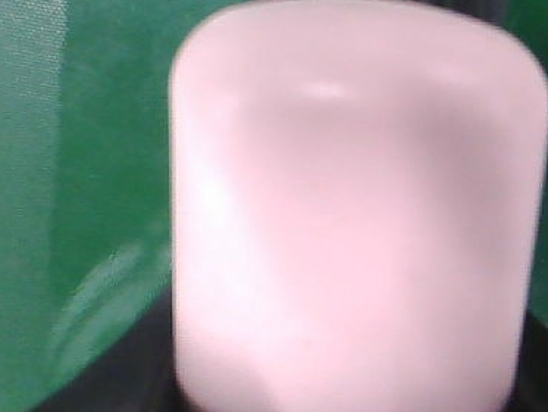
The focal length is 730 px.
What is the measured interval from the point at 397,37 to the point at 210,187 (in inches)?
1.06

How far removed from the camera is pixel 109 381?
0.093m

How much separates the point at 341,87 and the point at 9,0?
16.7 cm

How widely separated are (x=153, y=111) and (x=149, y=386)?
13.8cm

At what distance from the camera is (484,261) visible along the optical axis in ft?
0.273

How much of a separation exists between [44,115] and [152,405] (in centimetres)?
15.2

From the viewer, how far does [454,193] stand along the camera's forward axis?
0.081 meters

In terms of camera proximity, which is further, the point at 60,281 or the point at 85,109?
the point at 60,281

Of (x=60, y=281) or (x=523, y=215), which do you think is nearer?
(x=523, y=215)

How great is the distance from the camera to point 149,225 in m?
0.237

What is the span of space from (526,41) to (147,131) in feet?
0.375

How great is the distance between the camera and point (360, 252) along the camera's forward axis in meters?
0.082

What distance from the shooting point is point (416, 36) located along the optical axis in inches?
3.10

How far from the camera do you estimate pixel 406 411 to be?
86mm

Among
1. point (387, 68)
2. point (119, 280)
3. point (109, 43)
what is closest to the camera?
point (387, 68)

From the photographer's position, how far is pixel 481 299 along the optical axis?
0.085 m

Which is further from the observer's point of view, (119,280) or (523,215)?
(119,280)

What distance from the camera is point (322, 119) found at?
0.078 metres

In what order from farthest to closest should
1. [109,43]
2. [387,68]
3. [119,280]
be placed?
[119,280], [109,43], [387,68]

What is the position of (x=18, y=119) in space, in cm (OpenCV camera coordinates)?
(-7.8, -2.7, 22.8)

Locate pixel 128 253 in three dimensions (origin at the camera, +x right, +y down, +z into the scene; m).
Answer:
(-0.046, 0.015, 0.242)

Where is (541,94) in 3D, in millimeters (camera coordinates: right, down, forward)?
(32, -13, 84)
